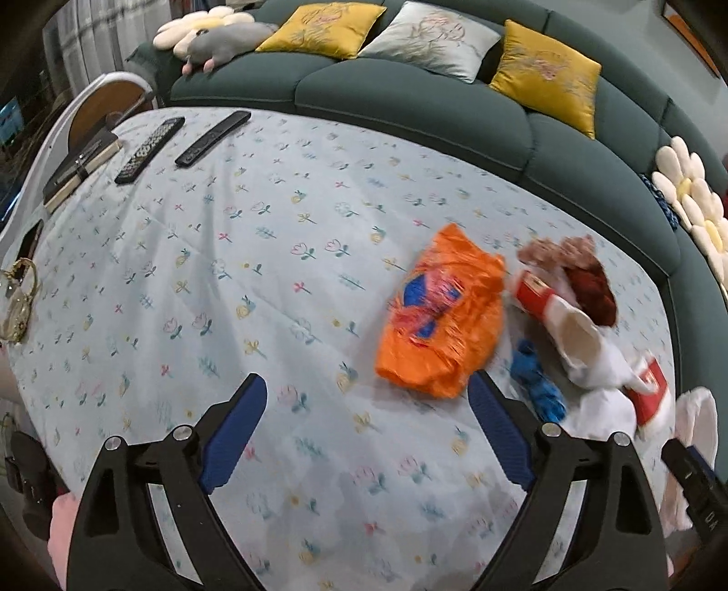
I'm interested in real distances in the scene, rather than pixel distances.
Determine the distance from the spot at <442, 197> to the spot at <565, 201>.
about 56.9cm
Between the spot at <565, 201> and the spot at <162, 423>, which is at greater depth?
the spot at <565, 201>
Which of the spot at <442, 197> and the spot at <255, 82> is at the front, depth-wise?
the spot at <442, 197>
Depth reading at the spot at <155, 440>?
about 14.9cm
Depth of the spot at <261, 404> from the viewer?
about 10.6cm
If I drew a straight line from the spot at <255, 82> to the spot at <261, 404>, how long would it be?
about 100.6cm
